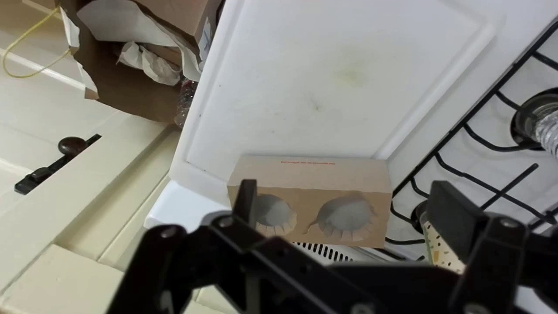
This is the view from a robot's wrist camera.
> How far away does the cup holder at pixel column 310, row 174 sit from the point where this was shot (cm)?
It's about 43.7cm away.
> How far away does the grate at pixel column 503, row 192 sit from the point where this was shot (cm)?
It's about 49.9cm away.
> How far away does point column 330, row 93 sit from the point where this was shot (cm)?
It's about 41.7cm away.
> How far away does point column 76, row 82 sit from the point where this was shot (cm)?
It's about 99.5cm away.
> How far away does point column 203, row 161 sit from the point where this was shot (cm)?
It's about 52.2cm away.
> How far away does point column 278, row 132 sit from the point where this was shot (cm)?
It's about 46.4cm away.
